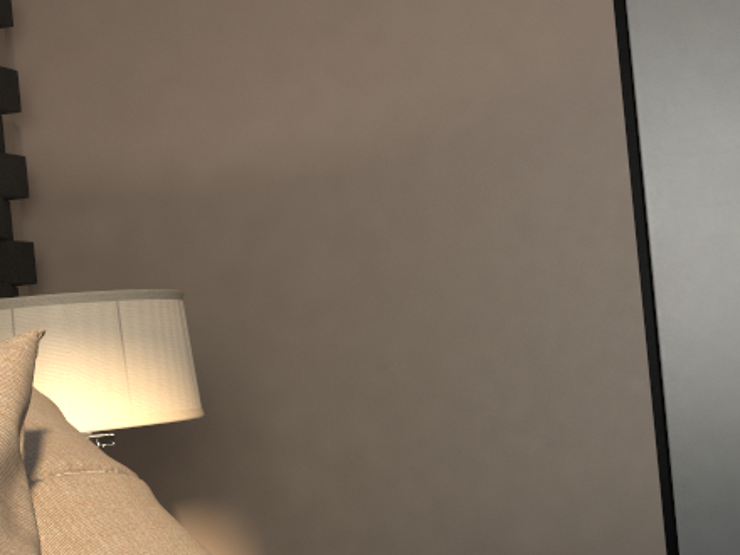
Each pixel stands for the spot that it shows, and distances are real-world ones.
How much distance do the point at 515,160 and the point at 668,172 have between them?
1.20 feet

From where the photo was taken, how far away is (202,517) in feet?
11.9

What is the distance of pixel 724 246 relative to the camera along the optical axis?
344 centimetres

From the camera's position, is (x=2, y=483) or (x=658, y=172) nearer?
(x=2, y=483)

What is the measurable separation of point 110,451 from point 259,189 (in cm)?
73

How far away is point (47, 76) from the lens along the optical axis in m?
3.75

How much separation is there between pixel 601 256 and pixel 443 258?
0.38m

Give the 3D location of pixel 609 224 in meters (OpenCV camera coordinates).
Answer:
(0.56, -0.13, 3.45)

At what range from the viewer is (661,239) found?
348 centimetres

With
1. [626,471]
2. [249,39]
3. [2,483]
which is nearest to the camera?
[2,483]

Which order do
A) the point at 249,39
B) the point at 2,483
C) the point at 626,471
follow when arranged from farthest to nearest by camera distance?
1. the point at 249,39
2. the point at 626,471
3. the point at 2,483

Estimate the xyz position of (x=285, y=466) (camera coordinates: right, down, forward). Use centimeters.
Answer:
(-20, 45, 360)

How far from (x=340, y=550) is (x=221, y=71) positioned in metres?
1.19

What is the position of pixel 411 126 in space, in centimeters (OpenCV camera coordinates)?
(10, -36, 356)

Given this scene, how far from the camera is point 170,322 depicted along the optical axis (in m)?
2.62

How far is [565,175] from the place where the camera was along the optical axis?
11.4 feet

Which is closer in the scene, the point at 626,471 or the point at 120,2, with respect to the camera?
the point at 626,471

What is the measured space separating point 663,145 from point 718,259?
12.0 inches

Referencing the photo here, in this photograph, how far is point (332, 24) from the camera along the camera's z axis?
3609mm

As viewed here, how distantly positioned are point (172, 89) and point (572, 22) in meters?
0.98

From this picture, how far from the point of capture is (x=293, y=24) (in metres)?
3.63

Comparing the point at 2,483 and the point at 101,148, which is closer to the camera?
the point at 2,483

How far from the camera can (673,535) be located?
343 cm
